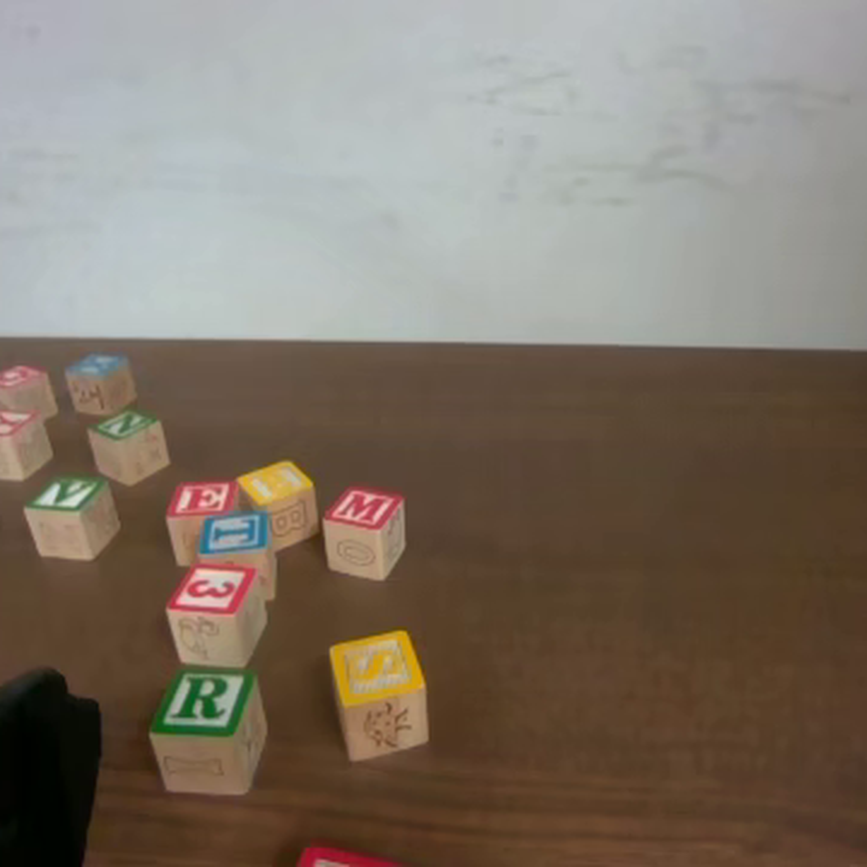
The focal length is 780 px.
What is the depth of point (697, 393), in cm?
54.6
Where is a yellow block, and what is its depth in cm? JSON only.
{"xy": [376, 665], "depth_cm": 28.9}
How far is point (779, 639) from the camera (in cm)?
34.0
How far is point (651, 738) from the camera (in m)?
0.295
